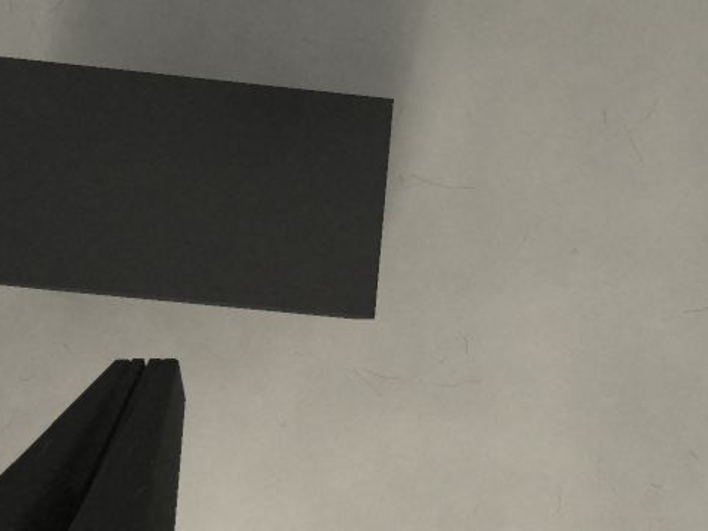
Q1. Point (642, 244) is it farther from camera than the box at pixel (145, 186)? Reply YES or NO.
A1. YES.

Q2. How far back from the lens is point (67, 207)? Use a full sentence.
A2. The range from the camera to point (67, 207) is 0.166 metres.

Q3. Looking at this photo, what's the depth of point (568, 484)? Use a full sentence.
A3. Point (568, 484) is at a depth of 0.261 metres.

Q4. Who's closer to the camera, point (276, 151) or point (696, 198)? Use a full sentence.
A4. From the camera's viewpoint, the closer of point (276, 151) and point (696, 198) is point (276, 151).

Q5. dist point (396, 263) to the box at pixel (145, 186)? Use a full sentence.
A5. The box at pixel (145, 186) lies at a distance from point (396, 263) of about 0.132 metres.

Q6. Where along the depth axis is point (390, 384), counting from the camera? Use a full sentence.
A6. The range from the camera to point (390, 384) is 0.259 metres.

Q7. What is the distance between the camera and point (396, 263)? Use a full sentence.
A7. The range from the camera to point (396, 263) is 0.265 metres.

